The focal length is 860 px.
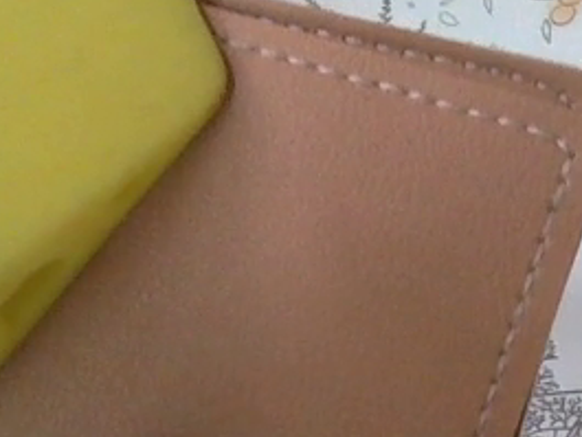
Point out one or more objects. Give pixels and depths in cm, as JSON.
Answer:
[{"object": "card holder", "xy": [356, 323], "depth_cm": 8.1}]

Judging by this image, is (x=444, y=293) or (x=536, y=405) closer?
(x=444, y=293)

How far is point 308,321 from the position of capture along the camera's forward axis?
8.1 cm

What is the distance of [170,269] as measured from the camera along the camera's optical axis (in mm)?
83

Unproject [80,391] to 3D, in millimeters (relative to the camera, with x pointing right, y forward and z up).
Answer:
(-20, 82, -17)

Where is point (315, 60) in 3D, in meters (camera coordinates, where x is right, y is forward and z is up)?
(0.002, 0.083, 0.015)

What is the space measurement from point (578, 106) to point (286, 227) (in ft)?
0.098

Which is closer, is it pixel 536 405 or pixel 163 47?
pixel 163 47

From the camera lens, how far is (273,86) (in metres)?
0.083

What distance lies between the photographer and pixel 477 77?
0.269ft

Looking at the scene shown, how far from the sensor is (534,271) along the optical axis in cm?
8.0

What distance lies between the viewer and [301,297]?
8.1 centimetres

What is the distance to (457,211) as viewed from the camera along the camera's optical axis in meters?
0.081

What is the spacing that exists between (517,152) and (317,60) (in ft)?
0.068

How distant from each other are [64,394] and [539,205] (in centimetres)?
4.9

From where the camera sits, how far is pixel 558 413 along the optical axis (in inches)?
10.23

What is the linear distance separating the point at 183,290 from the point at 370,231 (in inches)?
0.73
